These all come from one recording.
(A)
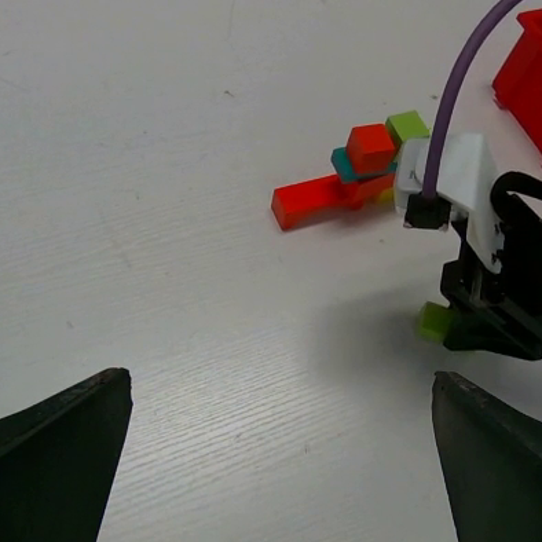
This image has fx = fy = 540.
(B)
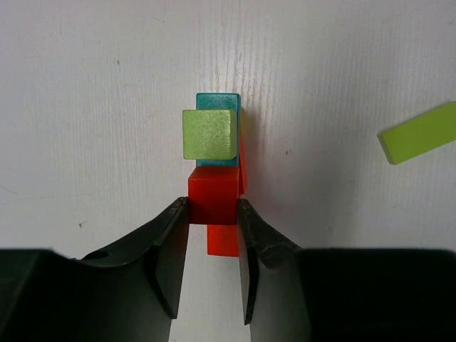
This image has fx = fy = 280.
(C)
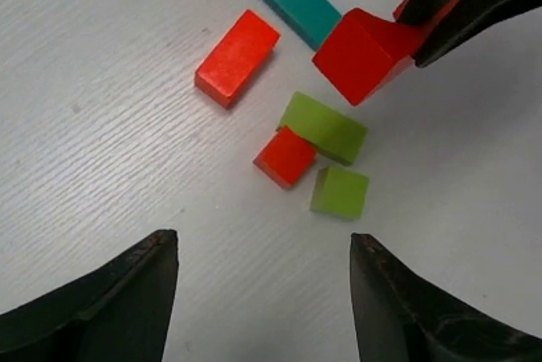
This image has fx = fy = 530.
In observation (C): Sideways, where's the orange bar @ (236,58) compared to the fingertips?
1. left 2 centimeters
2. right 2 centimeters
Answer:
1
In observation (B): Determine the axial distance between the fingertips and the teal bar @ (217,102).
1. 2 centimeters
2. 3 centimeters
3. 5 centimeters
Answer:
3
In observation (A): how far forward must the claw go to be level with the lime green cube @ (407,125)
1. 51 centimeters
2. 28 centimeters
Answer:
2
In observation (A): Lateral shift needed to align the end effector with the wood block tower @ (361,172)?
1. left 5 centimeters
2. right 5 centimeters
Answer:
2
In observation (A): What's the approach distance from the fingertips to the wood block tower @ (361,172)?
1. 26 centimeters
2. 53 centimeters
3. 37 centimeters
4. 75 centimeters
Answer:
1
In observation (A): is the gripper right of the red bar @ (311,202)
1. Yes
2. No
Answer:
2
